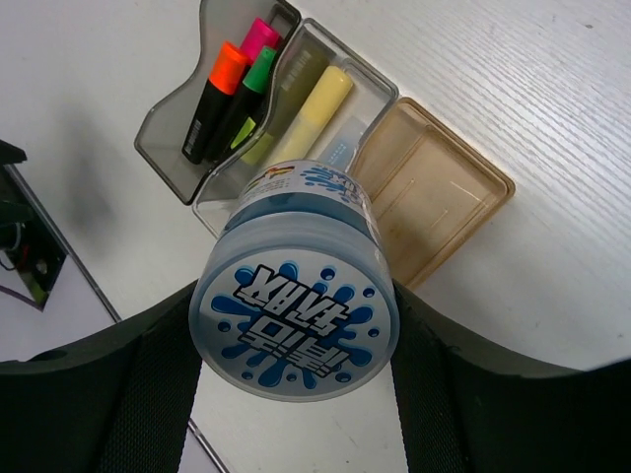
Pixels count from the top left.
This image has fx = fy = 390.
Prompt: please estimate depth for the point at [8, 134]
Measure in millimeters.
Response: The point at [8, 134] lies at roughly 530 mm from the camera.

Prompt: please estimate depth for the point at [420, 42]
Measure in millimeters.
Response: The point at [420, 42] lies at roughly 264 mm from the camera.

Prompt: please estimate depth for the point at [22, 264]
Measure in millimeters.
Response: The point at [22, 264] lies at roughly 545 mm from the camera.

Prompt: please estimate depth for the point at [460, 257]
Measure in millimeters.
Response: The point at [460, 257] lies at roughly 271 mm from the camera.

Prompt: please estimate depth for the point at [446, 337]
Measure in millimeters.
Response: The point at [446, 337] lies at roughly 89 mm from the camera.

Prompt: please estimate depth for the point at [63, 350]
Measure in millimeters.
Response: The point at [63, 350] lies at roughly 78 mm from the camera.

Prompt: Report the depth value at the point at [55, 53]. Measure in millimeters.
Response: The camera's distance to the point at [55, 53] comes out to 455 mm.

